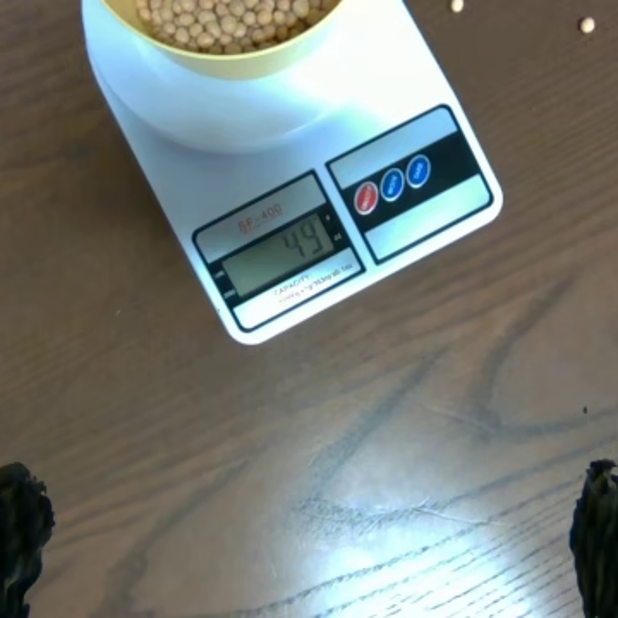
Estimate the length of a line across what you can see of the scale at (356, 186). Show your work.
True size: about 15.1 cm
Edges: (149, 183), (424, 42)
Size in pixels = sqrt((424 - 149)^2 + (183 - 42)^2) = 309 px
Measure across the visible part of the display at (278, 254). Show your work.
True size: about 5.1 cm
Edges: (230, 279), (325, 232)
Size in pixels = sqrt((325 - 230)^2 + (279 - 232)^2) = 106 px
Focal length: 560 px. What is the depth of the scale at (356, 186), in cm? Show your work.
Depth = focal length * true size / size in pixels = 560 * 15.1 / 309 = 27.4 cm
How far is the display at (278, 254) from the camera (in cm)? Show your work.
Depth = focal length * true size / size in pixels = 560 * 5.1 / 106 = 26.9 cm
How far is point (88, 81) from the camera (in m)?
0.293
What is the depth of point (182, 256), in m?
0.287
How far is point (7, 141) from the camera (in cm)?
29.1
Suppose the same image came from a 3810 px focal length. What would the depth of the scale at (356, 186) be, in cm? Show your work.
Depth = focal length * true size / size in pixels = 3810 * 15.1 / 309 = 186.2 cm
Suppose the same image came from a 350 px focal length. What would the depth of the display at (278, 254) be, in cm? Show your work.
Depth = focal length * true size / size in pixels = 350 * 5.1 / 106 = 16.8 cm
